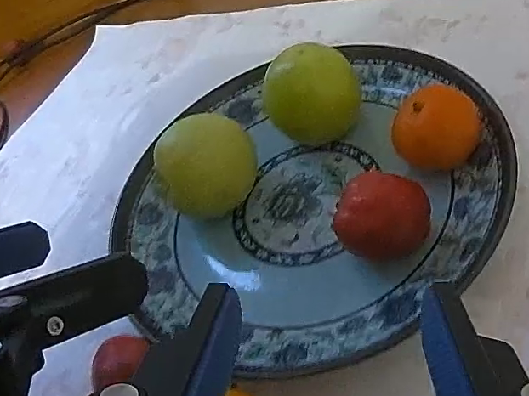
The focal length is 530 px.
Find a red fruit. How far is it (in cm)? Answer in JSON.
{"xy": [382, 218], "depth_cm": 17.4}
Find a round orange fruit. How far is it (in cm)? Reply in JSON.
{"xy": [439, 126], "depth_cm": 19.4}
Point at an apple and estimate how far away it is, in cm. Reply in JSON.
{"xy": [311, 87], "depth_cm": 22.1}
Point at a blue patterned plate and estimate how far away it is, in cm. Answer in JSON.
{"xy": [321, 306], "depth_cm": 18.5}
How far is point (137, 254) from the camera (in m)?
0.216
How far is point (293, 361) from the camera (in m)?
0.162
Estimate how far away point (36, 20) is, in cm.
48.6
